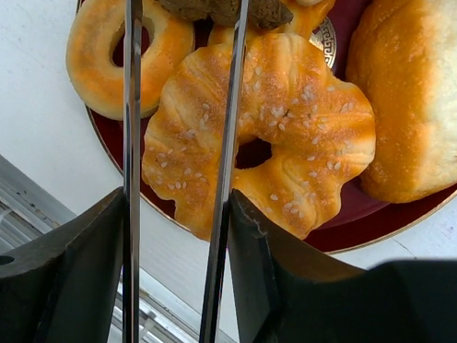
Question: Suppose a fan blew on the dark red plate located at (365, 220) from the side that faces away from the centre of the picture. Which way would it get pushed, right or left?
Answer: left

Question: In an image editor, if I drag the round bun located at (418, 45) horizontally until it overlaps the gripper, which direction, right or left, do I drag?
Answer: left

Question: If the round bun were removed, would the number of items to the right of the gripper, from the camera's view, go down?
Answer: yes

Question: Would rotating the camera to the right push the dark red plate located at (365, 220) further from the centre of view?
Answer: no

